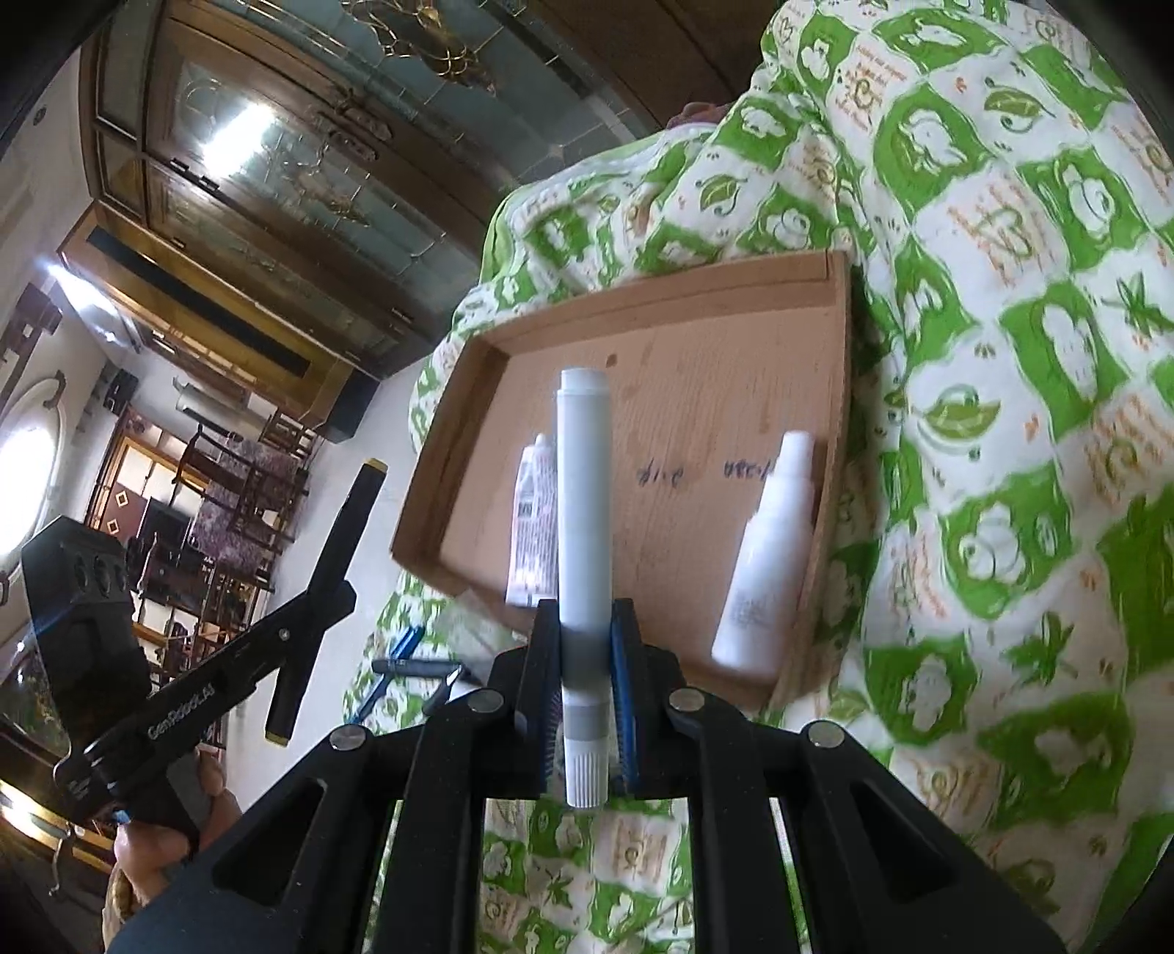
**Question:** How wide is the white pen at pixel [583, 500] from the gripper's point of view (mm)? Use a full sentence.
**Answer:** The white pen at pixel [583, 500] has a width of 13 mm.

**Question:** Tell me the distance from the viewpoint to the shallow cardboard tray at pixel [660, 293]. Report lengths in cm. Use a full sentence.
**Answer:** The shallow cardboard tray at pixel [660, 293] has a depth from the camera of 25.2 cm.

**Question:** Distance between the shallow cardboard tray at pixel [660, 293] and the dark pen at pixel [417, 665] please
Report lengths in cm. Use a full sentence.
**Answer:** The direct distance between the shallow cardboard tray at pixel [660, 293] and the dark pen at pixel [417, 665] works out to 29.8 cm.

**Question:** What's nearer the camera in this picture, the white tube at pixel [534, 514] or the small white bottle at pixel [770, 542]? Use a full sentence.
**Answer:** Measured from the camera, the closer of the white tube at pixel [534, 514] and the small white bottle at pixel [770, 542] is the small white bottle.

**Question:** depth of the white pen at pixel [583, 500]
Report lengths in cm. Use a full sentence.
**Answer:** Seen from the camera, the white pen at pixel [583, 500] lies at a depth of 10.5 cm.

